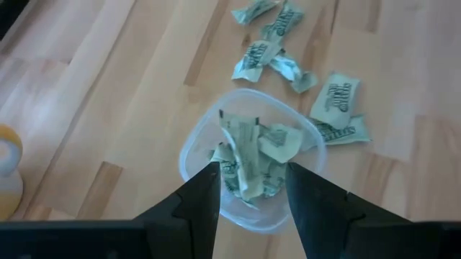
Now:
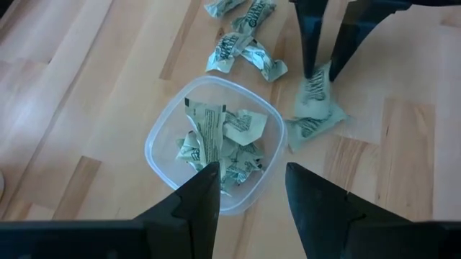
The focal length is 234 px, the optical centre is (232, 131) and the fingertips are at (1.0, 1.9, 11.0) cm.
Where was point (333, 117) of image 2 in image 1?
[360, 131]
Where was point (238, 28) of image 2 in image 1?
[266, 36]
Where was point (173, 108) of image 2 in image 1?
[207, 120]
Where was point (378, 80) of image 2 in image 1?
[407, 97]
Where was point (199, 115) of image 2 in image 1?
[233, 128]
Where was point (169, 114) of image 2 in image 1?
[203, 125]
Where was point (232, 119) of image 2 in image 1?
[266, 133]
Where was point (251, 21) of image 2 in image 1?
[279, 29]
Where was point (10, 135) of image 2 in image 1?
[29, 136]
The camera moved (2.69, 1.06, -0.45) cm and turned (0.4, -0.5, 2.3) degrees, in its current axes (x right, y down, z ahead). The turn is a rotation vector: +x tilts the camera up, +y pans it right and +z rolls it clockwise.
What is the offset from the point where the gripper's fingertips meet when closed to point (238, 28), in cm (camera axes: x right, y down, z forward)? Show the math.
Same point in image 1: (266, 36)
Lens distortion: small
With the camera's turn undone = (266, 36) rotated by (-0.4, 0.5, -2.3) degrees = (264, 36)
Shift in x = 264 − 238 = 26 px
Pixels from centre = 264 − 232 = 32 px
Depth = (focal length × move right − pixels from centre × move ahead) / shift = (234 × 2.69 − 32 × (-0.45)) / 26 = (629.46 − (-14.4)) / 26 = 643.86 / 26 = 24.8 cm
Right of the camera = (x − centre x) × depth / focal length = (238 − 232) × 24.8 / 234 = 0.6 cm
Down from the camera = (y − centre y) × depth / focal length = (28 − 131) × 24.8 / 234 = -10.9 cm
Offset = (right, down, depth) − fingertips = (0.6, -10.9, 24.8) − (1.0, 1.9, 11.0) = (-0.4, -12.8, 13.8) cm
Would closing now pinch that exact spot? no
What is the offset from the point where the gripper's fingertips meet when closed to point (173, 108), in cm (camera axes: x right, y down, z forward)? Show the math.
Same point in image 1: (207, 120)
Lens distortion: small
With the camera's turn undone = (207, 120) rotated by (-0.4, 0.5, -2.3) degrees = (209, 123)
Shift in x = 209 − 173 = 36 px
Pixels from centre = 209 − 232 = -23 px
Depth = (focal length × move right − pixels from centre × move ahead) / shift = (234 × 2.69 − (-23) × (-0.45)) / 36 = (629.46 − 10.35) / 36 = 619.11 / 36 = 17.2 cm
Right of the camera = (x − centre x) × depth / focal length = (173 − 232) × 17.2 / 234 = -4.3 cm
Down from the camera = (y − centre y) × depth / focal length = (108 − 131) × 17.2 / 234 = -1.7 cm
Offset = (right, down, depth) − fingertips = (-4.3, -1.7, 17.2) − (1.0, 1.9, 11.0) = (-5.3, -3.6, 6.2) cm
Would closing now pinch that exact spot? no
